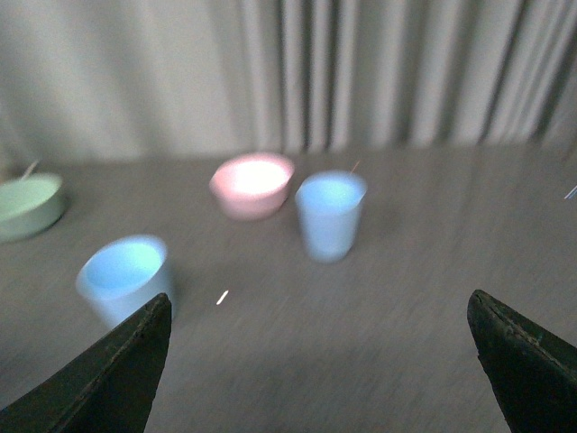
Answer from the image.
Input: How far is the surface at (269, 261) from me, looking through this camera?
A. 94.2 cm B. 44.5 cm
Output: B
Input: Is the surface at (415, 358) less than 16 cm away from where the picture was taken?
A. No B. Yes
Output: A
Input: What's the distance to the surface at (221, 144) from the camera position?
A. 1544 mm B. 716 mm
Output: B
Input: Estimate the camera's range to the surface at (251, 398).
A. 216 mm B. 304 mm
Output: B
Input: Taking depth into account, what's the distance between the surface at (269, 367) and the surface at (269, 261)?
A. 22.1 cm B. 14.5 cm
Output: B
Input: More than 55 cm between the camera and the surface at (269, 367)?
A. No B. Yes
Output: A
